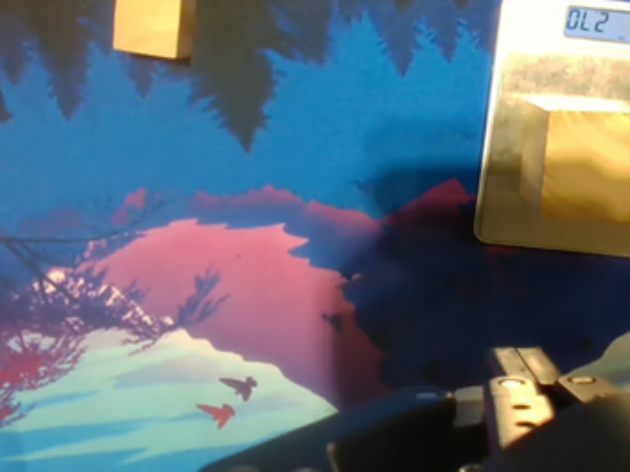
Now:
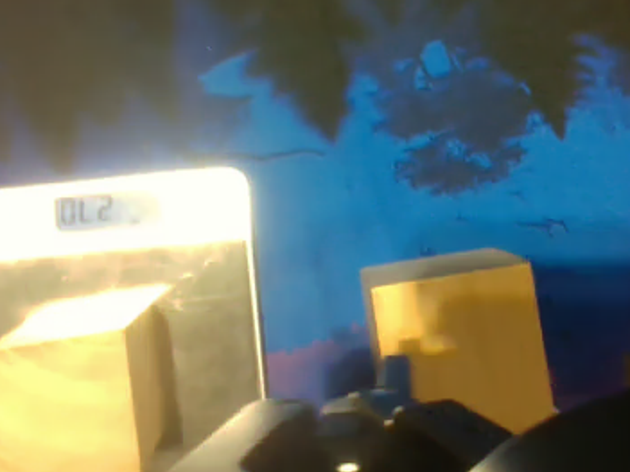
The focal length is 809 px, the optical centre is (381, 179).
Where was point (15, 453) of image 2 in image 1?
[563, 187]
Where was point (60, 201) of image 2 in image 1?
[570, 9]
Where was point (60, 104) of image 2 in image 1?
out of view
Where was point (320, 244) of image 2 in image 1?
out of view
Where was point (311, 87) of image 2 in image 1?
out of view
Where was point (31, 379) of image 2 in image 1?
[588, 137]
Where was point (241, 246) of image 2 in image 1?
out of view
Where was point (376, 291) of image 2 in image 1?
out of view
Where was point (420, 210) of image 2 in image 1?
out of view
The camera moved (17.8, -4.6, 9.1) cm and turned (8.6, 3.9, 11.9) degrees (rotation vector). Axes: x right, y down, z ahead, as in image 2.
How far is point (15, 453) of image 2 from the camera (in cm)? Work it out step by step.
In image 1: (563, 187)
Lens distortion: small
Corrected for the turn = (563, 187) rotated by (-8.6, -3.9, -11.9) degrees = (518, 276)
Shift in x = 518 - 15 = 503 px
Pixels from centre = 518 - 381 = 137 px
Depth = (focal length * move right - pixels from centre * move ahead) / shift = (809 * 17.8 - 137 * 9.1) / 503 = (14400.2 - 1246.7) / 503 = 13153.5 / 503 = 26.2 cm
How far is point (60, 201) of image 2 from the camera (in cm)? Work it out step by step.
In image 1: (570, 9)
Lens distortion: small
Corrected for the turn = (570, 9) rotated by (-8.6, -3.9, -11.9) degrees = (484, 105)
Shift in x = 484 - 60 = 424 px
Pixels from centre = 484 - 381 = 103 px
Depth = (focal length * move right - pixels from centre * move ahead) / shift = (809 * 17.8 - 103 * 9.1) / 424 = (14400.2 - 937.3) / 424 = 13462.9 / 424 = 31.8 cm
